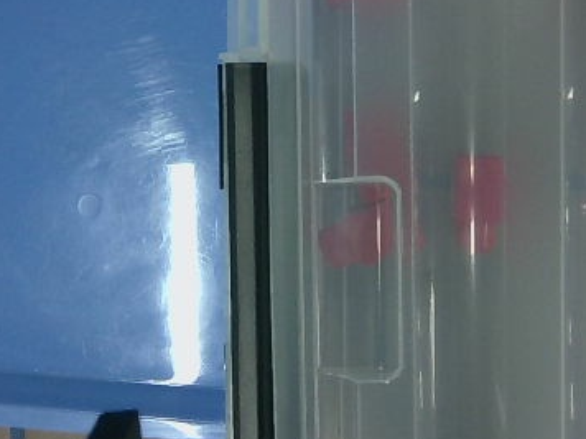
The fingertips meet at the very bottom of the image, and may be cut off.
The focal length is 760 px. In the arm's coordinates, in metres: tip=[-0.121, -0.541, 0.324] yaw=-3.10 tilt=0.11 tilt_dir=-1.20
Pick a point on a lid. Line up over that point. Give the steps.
Lid: pixel (45, 262)
Spot straight below the gripper: (352, 235)
Error right in the image ≈ -0.200 m
Error up in the image ≈ -0.015 m
Image right, in the arm's axes = (cos(yaw), sin(yaw)) = (cos(-3.10), sin(-3.10)) = (-0.999, -0.042)
Image up, in the arm's axes = (-sin(yaw), cos(yaw)) = (0.042, -0.999)
Move = error right · image right + error up · image up = -0.200 · (-0.999, -0.042) + (-0.015) · (0.042, -0.999) = (0.199, 0.023) m
New position = tip + move = (-0.121, -0.541) + (0.199, 0.023) = (0.078, -0.518) m
Length of the move = √(0.199² + 0.023²) = 0.200 m
Lined up before the move (within 0.02 m)? 0.200 ≥ 0.02, so no
